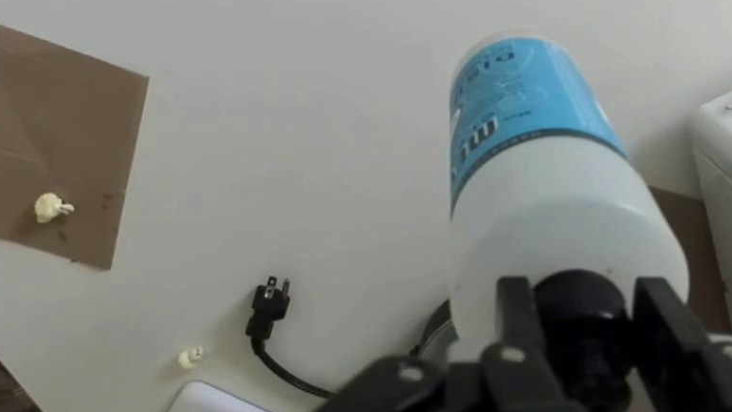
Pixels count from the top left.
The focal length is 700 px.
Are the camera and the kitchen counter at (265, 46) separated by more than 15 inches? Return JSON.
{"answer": true}
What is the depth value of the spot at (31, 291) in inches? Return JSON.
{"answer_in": 23.0}
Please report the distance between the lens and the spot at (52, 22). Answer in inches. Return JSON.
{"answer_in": 19.5}
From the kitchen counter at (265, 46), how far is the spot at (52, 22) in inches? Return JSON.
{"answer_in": 5.4}
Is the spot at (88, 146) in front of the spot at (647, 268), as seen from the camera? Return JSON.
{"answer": false}
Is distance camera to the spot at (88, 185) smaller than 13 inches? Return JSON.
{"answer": false}
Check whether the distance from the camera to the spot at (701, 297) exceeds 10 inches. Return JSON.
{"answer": true}
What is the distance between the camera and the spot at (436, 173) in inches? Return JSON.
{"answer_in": 20.3}
